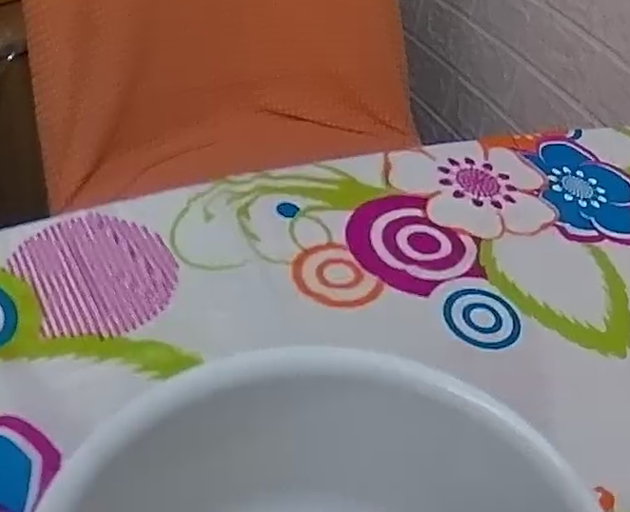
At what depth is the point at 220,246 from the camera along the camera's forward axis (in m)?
0.24

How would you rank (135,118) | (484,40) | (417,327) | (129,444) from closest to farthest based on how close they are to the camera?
1. (129,444)
2. (417,327)
3. (135,118)
4. (484,40)

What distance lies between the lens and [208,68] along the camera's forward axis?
0.66 m

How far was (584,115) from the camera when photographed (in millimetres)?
693

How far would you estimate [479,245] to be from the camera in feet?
0.85

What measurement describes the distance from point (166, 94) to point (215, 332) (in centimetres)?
48.4

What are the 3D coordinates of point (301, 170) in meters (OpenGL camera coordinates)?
(-0.005, 0.033, -0.276)

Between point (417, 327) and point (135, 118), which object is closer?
point (417, 327)

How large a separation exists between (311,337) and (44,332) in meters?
0.08

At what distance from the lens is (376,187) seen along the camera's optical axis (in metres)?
0.28

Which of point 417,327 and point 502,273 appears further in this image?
point 502,273

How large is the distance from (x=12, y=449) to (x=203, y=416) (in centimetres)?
6.9

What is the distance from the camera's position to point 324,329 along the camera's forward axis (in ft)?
0.71

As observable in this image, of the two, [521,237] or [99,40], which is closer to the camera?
[521,237]

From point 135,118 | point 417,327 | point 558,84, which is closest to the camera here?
point 417,327

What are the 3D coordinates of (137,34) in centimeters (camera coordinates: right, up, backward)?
(-15.3, 20.6, -60.9)

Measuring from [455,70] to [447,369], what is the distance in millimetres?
721

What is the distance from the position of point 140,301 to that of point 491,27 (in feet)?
2.27

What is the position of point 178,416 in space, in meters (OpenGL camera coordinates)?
(-0.026, -0.031, -0.132)

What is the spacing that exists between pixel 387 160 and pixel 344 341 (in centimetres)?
10.3

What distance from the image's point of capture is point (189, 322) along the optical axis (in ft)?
0.69

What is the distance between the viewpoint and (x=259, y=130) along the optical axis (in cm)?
71.4

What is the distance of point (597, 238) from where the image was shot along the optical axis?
0.914 feet
